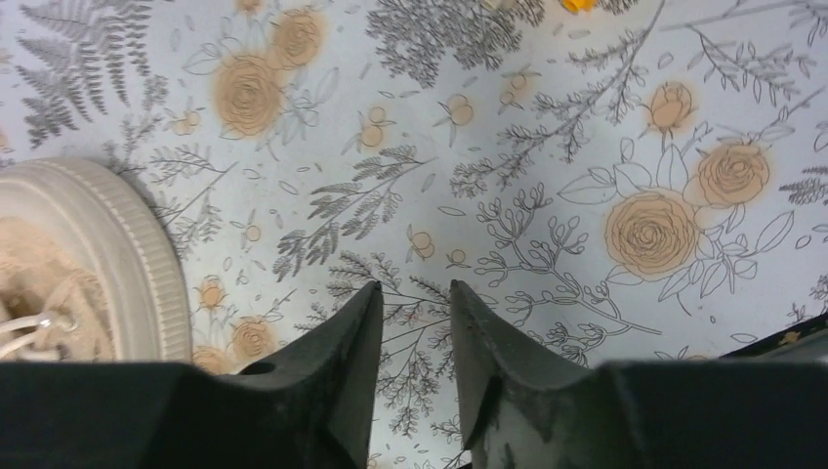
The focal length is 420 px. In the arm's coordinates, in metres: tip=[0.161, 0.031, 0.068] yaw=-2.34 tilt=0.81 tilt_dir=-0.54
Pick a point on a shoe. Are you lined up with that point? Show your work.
Shoe: pixel (93, 295)
Going straight down, the gripper lands at: (449, 263)
Error right in the image ~ -0.180 m
Error up in the image ~ -0.015 m
Image right, in the arm's axes = (cos(yaw), sin(yaw)) = (cos(-2.34), sin(-2.34)) = (-0.696, -0.718)
Image up, in the arm's axes = (-sin(yaw), cos(yaw)) = (0.718, -0.696)
Move = error right * image right + error up * image up = -0.180 * (-0.696, -0.718) + (-0.015) * (0.718, -0.696) = (0.115, 0.140) m
New position = tip + move = (0.161, 0.031) + (0.115, 0.140) = (0.276, 0.171) m
Distance to move = sqrt(0.115**2 + 0.140**2) = 0.181 m
Lined up (within 0.02 m)? 0.181 >= 0.02, so no
